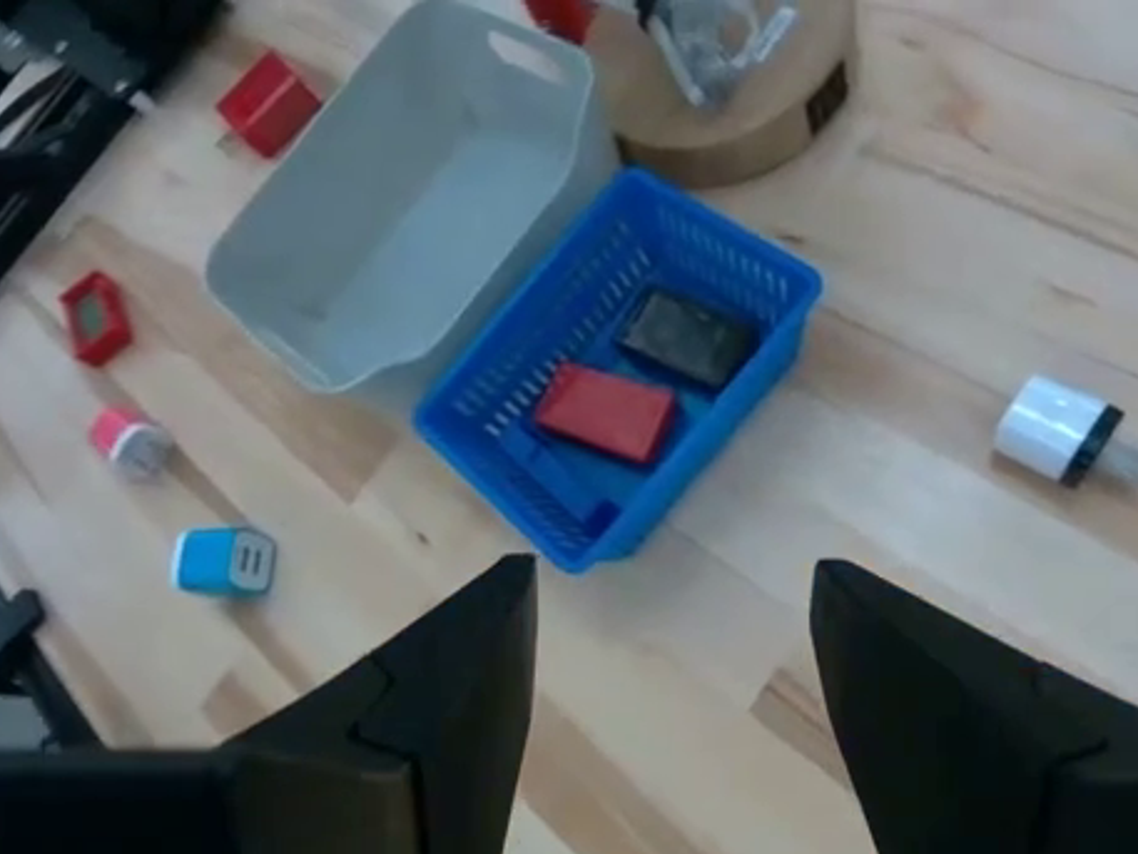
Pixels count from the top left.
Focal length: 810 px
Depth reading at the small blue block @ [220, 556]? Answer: about 407 mm
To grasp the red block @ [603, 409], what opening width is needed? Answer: about 34 mm
